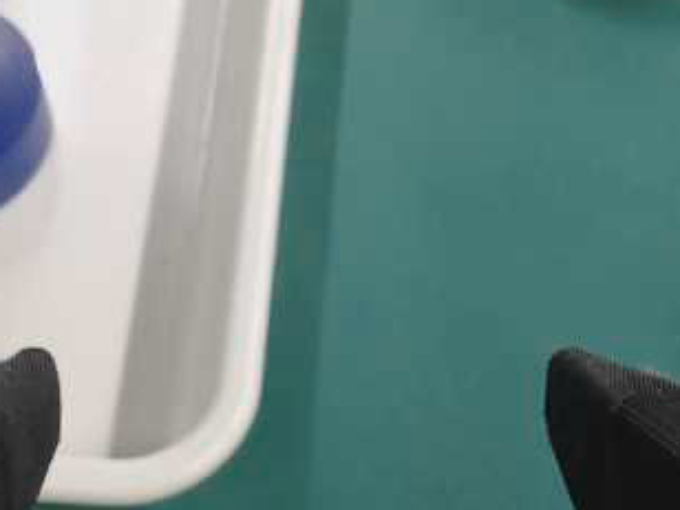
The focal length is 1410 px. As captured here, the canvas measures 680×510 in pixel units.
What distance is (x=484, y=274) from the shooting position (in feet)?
1.310

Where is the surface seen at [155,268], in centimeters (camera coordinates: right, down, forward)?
(-5.2, 0.4, 39.8)

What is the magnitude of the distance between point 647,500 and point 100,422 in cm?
25.9

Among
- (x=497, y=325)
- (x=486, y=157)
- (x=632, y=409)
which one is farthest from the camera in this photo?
(x=486, y=157)

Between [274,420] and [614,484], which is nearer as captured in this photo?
[614,484]

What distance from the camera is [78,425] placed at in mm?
370

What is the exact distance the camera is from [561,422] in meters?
0.158

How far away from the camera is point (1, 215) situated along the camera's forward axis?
40.7 cm

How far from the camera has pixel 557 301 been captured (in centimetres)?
39.5

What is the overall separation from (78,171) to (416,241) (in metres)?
0.103

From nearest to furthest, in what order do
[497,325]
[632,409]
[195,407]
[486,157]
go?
[632,409] → [195,407] → [497,325] → [486,157]

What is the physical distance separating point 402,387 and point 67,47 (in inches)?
6.27

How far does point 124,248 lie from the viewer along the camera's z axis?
15.83 inches

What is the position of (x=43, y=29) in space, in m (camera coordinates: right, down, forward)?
(-0.095, -0.072, 0.449)

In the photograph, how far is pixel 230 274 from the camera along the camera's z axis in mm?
361

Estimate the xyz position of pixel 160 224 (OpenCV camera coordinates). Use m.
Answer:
(-0.052, -0.009, 0.407)

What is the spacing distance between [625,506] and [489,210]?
277 mm

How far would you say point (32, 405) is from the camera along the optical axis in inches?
6.10

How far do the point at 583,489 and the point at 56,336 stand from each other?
0.256 meters

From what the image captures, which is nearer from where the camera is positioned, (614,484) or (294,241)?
(614,484)

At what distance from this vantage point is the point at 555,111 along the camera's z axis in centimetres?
43.3

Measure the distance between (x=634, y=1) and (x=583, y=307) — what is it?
119 mm

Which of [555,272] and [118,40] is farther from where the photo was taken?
[118,40]
